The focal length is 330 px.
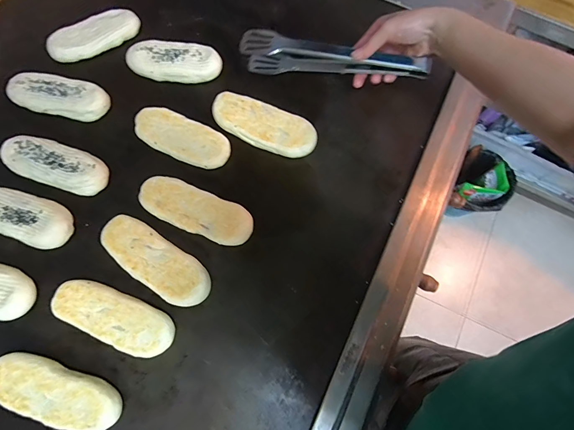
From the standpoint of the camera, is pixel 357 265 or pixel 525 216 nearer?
pixel 357 265

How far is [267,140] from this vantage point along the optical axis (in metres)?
0.490

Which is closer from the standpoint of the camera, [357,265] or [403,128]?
[357,265]

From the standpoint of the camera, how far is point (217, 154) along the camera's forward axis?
1.589ft

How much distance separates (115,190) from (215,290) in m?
0.208

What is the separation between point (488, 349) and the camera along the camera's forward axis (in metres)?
1.335

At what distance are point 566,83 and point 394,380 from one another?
0.541m

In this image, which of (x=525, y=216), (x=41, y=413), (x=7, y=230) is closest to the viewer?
(x=41, y=413)

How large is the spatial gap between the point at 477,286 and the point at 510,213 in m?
0.372

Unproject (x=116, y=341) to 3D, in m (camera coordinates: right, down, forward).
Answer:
(-0.210, 0.156, 0.408)

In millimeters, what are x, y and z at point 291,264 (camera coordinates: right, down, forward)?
(7, 68, 453)

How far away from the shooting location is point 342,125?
0.523 metres

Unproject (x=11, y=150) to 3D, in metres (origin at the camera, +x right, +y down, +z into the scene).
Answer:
(-0.390, -0.091, 0.469)

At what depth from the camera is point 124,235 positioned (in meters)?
0.437

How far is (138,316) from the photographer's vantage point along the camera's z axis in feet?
1.355

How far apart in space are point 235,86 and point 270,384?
444mm

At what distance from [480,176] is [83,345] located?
1.380 m

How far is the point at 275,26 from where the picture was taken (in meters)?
0.585

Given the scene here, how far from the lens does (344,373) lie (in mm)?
418

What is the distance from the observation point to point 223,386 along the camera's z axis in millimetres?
415

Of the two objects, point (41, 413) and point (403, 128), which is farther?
point (403, 128)

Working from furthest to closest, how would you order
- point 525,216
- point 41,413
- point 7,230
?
point 525,216 > point 7,230 > point 41,413

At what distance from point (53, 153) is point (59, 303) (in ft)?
0.695
